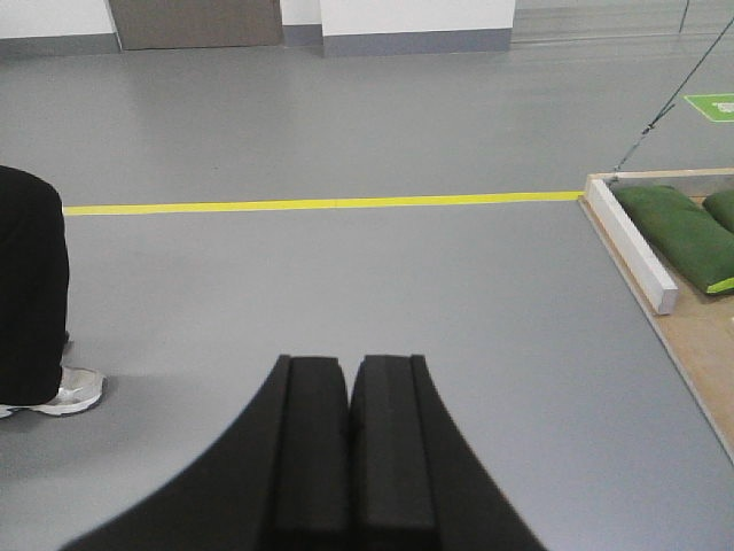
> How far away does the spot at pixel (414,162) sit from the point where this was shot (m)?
2.03 metres
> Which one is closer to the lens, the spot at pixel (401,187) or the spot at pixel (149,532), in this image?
the spot at pixel (149,532)
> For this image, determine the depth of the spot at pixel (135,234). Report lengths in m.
1.74 metres
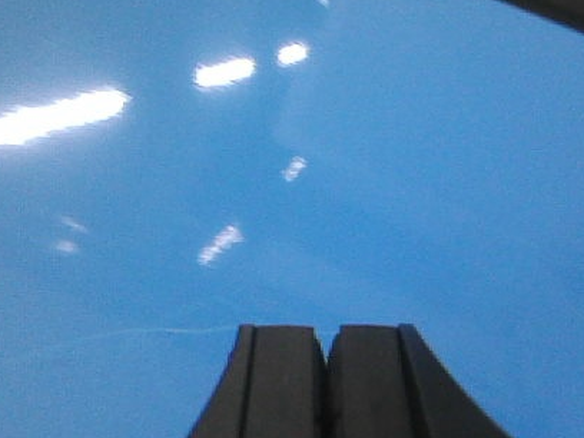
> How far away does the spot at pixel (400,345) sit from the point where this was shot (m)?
0.10 metres
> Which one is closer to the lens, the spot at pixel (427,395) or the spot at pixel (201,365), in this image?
the spot at pixel (427,395)
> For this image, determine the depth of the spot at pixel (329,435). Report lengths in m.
0.09 metres
